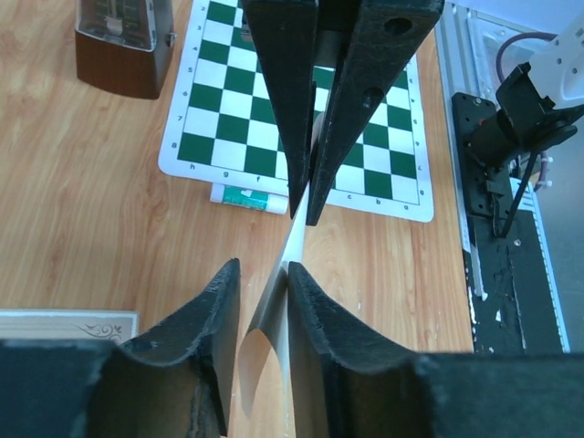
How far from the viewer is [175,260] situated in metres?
0.38

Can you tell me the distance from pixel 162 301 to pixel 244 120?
9.16 inches

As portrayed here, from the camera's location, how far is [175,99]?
1.498 ft

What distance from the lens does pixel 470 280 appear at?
0.48 meters

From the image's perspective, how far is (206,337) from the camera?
0.08 metres

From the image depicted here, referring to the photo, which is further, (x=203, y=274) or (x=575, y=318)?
(x=575, y=318)

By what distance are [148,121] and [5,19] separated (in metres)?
0.21

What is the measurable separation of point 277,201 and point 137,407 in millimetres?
394

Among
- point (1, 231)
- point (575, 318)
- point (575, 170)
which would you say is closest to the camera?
point (1, 231)

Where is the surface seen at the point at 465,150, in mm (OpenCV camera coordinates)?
(236, -94, 552)

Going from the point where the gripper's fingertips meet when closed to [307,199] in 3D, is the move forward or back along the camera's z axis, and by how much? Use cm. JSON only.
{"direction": "forward", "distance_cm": 3.9}

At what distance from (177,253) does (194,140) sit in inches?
5.29

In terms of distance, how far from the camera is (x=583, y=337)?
494mm

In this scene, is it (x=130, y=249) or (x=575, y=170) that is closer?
(x=130, y=249)

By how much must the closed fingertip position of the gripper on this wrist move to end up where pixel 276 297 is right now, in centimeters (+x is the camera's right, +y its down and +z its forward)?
(0.5, 1.1, 0.2)

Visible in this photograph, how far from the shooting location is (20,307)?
12.83 inches

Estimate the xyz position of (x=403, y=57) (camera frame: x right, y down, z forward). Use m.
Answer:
(0.035, -0.051, 0.127)

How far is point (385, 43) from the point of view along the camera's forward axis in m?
0.12

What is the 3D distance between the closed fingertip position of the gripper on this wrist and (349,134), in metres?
0.06

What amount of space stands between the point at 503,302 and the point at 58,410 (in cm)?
53.4

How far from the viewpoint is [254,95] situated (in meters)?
0.49

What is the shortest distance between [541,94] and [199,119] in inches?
14.59

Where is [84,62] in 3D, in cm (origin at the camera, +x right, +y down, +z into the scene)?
(-22.3, -16.8, 40.9)

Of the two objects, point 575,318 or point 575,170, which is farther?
point 575,170

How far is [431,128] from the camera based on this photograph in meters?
0.56

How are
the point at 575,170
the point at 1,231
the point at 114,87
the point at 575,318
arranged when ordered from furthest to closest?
the point at 575,170 > the point at 575,318 > the point at 114,87 > the point at 1,231

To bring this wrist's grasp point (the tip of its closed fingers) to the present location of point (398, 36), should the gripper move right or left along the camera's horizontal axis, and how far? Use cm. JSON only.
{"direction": "right", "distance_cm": 4.2}
